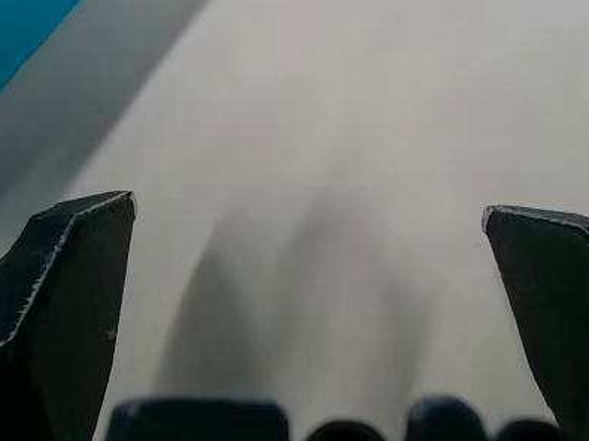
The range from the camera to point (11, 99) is 14.8 cm.
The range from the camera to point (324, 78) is 15.9 cm.
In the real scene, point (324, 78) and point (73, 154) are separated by 6.8 cm, point to point.
